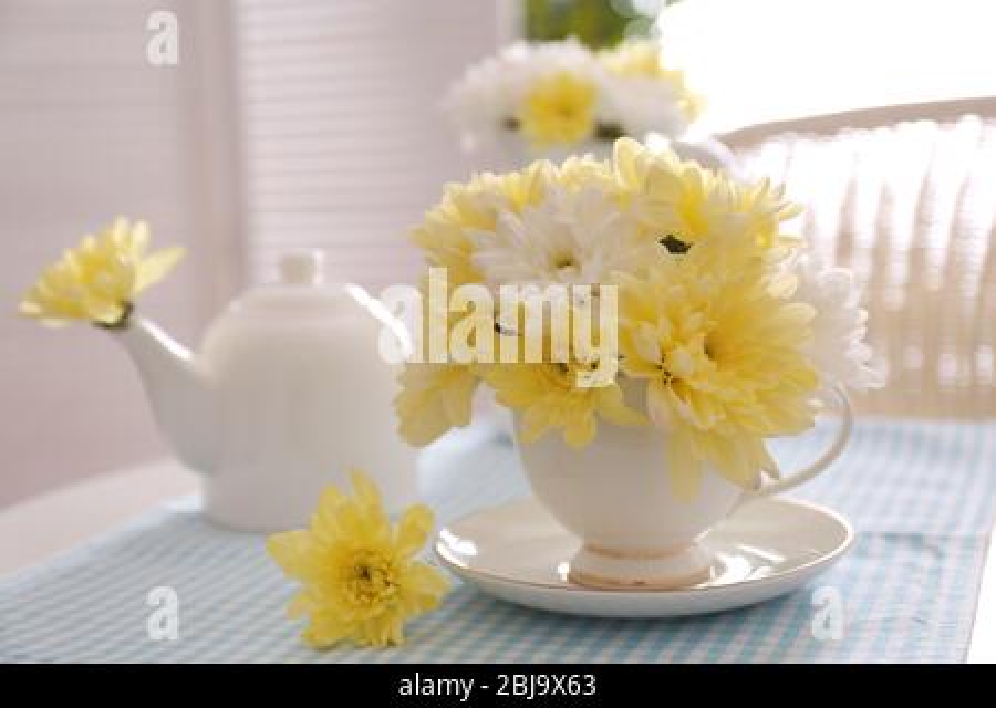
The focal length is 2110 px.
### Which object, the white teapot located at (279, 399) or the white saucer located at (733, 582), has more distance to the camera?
the white teapot

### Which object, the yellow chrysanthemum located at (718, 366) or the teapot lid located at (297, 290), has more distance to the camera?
the teapot lid

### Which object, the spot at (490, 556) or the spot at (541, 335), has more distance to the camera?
the spot at (490, 556)

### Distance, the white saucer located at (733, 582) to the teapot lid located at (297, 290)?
around 0.28 m

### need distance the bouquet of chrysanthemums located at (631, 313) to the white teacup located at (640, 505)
around 0.08 m

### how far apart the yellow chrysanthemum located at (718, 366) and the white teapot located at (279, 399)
around 0.26 m

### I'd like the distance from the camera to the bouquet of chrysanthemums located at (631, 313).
around 0.71 m

